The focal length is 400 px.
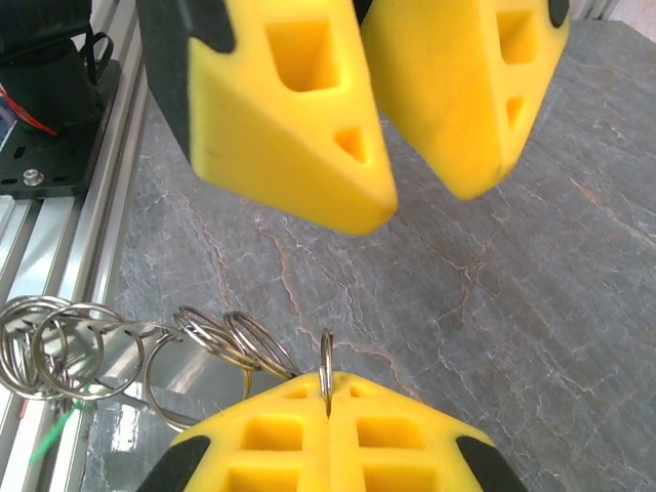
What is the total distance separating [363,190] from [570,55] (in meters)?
0.630

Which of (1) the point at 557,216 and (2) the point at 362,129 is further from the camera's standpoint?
(1) the point at 557,216

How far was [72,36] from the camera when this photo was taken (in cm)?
29.4

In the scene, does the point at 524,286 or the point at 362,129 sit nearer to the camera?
the point at 362,129

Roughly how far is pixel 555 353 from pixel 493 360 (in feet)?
0.141

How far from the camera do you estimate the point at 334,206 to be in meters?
0.069

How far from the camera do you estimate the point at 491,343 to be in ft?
0.844

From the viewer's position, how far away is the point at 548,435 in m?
0.223

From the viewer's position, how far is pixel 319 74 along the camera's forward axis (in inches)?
2.64

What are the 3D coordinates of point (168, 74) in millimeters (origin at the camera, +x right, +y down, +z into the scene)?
(-28, -29, 68)

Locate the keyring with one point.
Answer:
(220, 343)

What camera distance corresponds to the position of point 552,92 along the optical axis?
47.5 cm

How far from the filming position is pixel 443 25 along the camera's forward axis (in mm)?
82

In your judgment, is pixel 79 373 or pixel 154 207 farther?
pixel 154 207

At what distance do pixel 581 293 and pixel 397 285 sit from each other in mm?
136

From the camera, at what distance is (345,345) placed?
0.814 ft

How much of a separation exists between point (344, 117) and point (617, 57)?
0.673m

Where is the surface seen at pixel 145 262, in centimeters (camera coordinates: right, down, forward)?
(-12.9, 1.4, 27.5)
